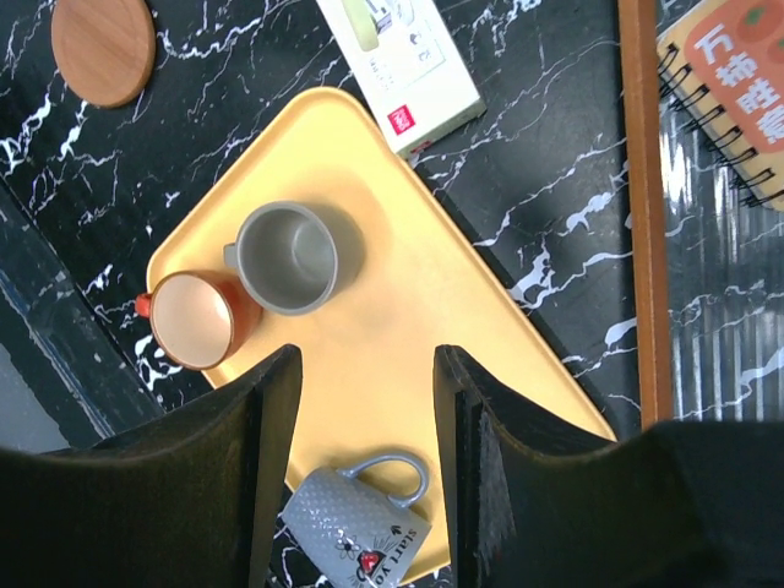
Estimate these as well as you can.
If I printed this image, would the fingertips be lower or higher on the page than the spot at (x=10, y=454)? The fingertips are higher in the image.
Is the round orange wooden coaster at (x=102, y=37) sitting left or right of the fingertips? Looks like left.
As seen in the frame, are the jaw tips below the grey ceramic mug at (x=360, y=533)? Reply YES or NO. NO.
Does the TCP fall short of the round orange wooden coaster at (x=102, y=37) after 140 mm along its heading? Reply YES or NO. YES.
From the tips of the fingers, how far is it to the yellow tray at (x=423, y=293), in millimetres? It's 163 mm.
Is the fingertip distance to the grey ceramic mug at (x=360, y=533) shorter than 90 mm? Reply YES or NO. NO.
